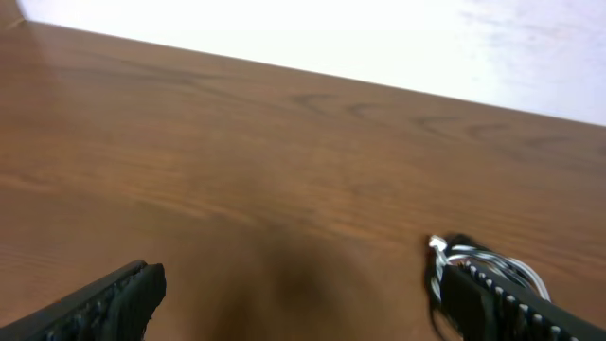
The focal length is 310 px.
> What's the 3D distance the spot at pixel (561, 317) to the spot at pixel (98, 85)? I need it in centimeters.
~54.9 cm.
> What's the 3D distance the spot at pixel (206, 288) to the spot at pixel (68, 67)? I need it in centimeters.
~43.1 cm.
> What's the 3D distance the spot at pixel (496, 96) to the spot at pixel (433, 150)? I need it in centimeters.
~22.8 cm.
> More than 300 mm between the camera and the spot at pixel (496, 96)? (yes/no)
Yes.
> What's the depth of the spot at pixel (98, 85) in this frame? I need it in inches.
~17.7 in.
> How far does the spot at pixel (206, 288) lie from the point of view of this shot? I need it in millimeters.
~271 mm.
